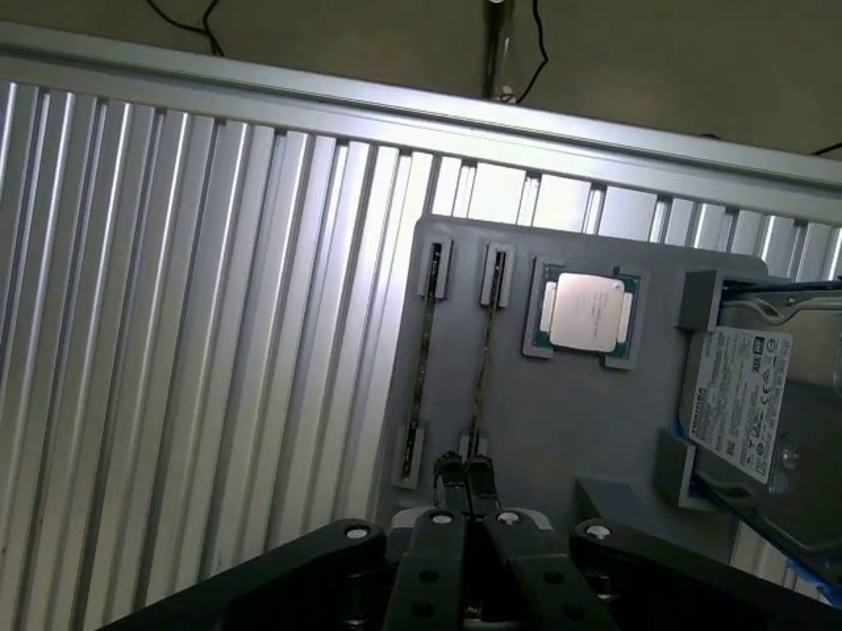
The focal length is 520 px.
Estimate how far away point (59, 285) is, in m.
0.34
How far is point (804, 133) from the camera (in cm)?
108.5
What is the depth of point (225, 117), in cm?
32.6
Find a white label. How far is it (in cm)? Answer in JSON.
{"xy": [743, 364], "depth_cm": 23.5}
